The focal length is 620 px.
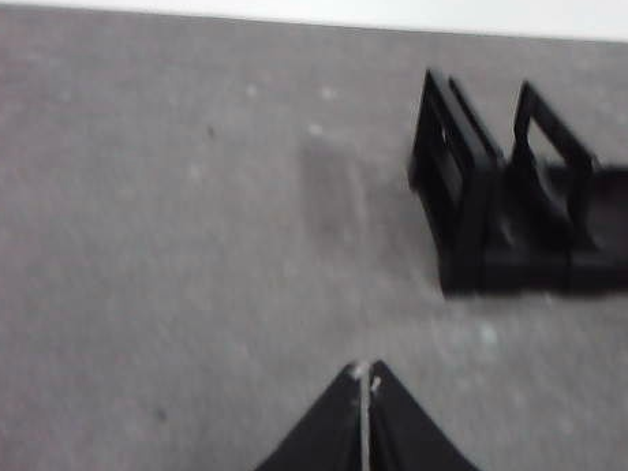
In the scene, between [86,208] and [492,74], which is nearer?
[86,208]

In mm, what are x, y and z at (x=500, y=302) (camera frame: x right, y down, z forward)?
(97, 35, 316)

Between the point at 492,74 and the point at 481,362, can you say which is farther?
the point at 492,74

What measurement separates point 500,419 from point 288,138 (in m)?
0.27

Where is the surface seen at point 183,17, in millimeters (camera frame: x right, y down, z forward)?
(-140, -236, 686)

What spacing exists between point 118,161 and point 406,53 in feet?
1.13

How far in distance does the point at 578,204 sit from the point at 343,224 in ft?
0.43

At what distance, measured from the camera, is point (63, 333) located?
0.28 m

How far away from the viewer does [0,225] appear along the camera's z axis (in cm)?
35.0

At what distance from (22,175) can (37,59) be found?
0.20 m

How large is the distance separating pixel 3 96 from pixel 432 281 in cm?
36.0

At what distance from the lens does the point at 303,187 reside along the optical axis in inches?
15.86

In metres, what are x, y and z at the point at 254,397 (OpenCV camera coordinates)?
(-0.024, 0.067, 0.259)

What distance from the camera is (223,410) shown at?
25.4 centimetres

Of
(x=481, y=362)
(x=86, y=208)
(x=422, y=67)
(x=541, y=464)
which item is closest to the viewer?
(x=541, y=464)

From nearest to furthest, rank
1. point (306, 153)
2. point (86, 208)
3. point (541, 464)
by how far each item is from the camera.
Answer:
point (541, 464) < point (86, 208) < point (306, 153)

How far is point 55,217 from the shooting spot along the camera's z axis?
35.9 cm

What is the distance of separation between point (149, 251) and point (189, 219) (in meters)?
0.04

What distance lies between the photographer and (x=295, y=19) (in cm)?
69.6

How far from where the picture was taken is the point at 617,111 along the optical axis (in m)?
0.55

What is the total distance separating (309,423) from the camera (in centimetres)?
9.7

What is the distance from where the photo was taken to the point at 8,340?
28.0cm

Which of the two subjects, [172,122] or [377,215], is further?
[172,122]
